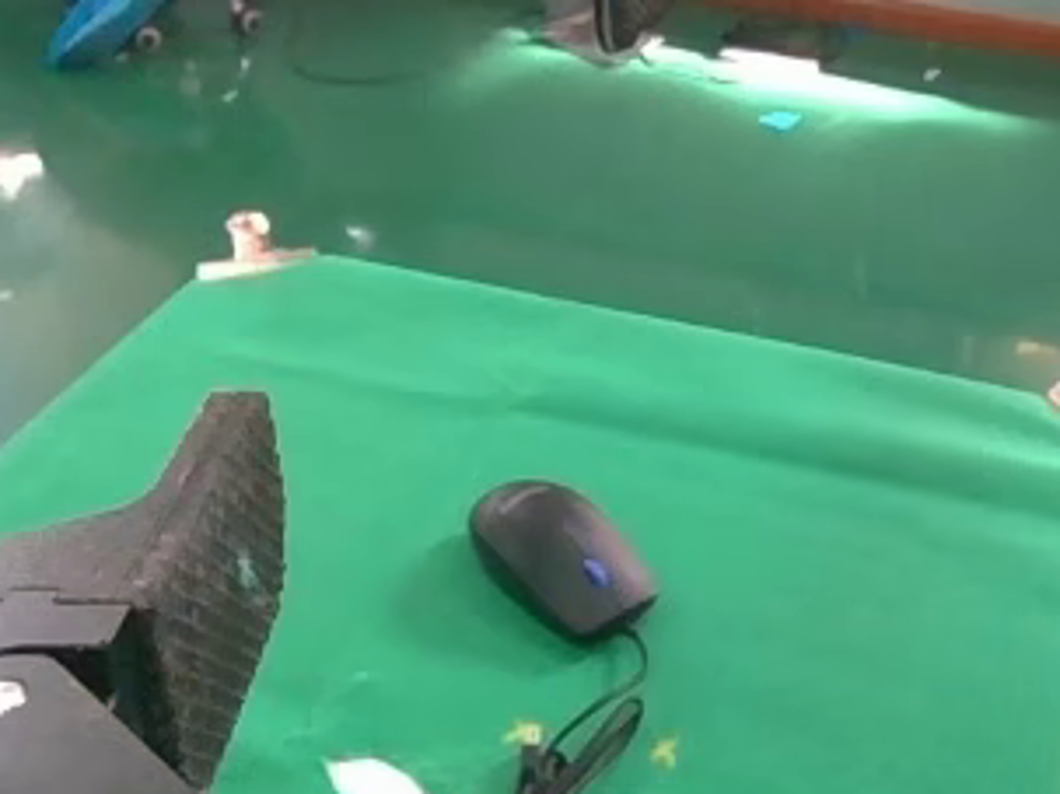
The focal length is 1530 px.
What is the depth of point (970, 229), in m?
2.28
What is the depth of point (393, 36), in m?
2.75
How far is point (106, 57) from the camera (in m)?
2.62
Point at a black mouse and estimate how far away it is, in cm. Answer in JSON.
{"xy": [557, 554], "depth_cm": 70.3}
